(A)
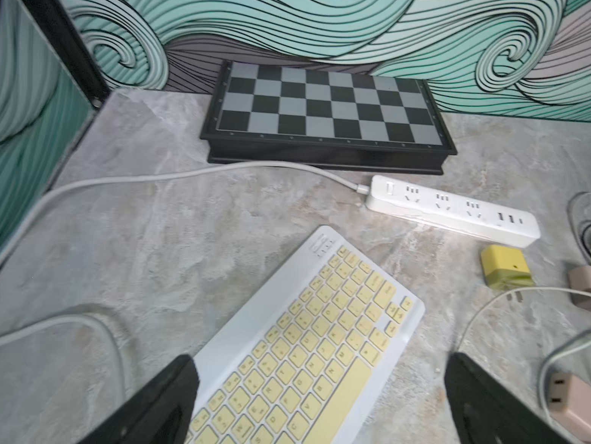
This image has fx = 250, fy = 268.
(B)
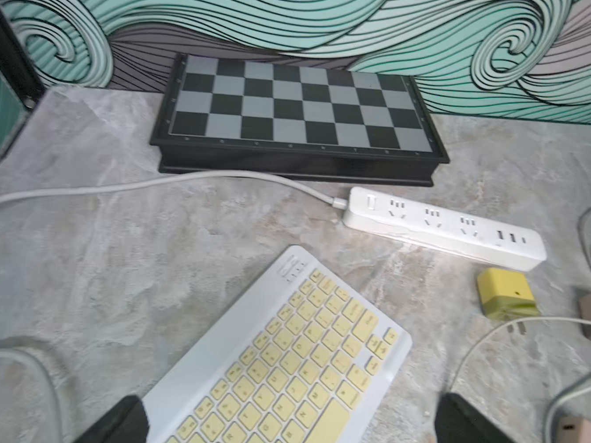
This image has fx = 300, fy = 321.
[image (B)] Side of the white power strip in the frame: right.
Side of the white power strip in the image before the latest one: right.
